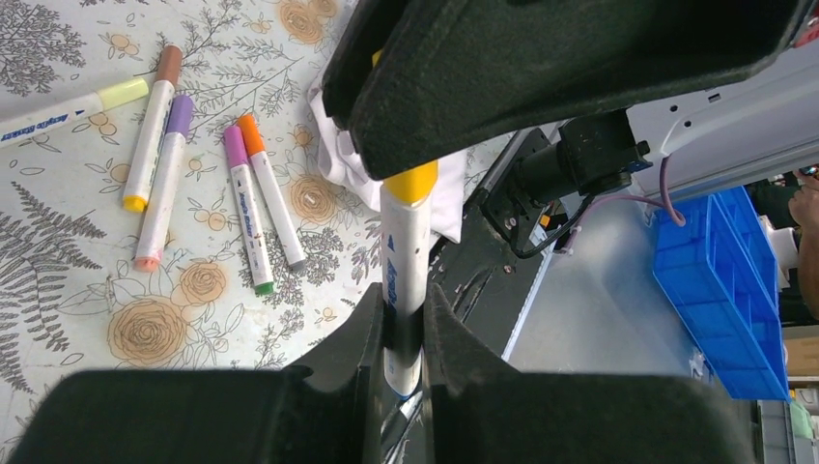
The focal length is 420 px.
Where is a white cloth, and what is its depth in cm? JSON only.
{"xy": [342, 171], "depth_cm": 32.7}
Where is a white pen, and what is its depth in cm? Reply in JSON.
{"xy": [234, 144], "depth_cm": 29.6}
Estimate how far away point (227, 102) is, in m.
0.311
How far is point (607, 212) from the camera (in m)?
0.659
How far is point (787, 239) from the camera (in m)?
1.126
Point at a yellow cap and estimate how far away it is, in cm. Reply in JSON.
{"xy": [121, 94], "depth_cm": 25.8}
